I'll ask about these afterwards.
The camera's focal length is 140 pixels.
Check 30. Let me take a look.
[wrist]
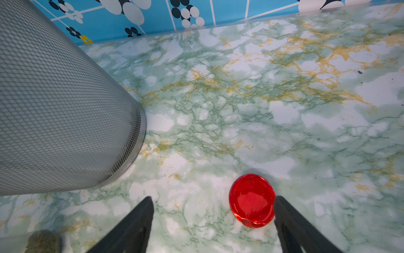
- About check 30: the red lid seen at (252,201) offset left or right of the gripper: Right: 5.5 centimeters
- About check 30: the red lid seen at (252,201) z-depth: 18.8 centimeters
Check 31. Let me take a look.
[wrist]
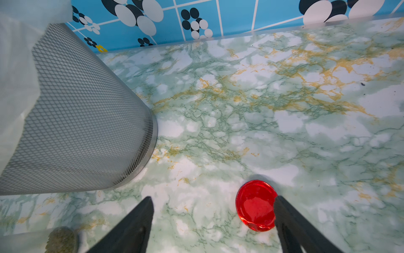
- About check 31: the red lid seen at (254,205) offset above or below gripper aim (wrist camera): Down: 9.9 centimeters
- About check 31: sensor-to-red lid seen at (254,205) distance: 20.0 centimeters
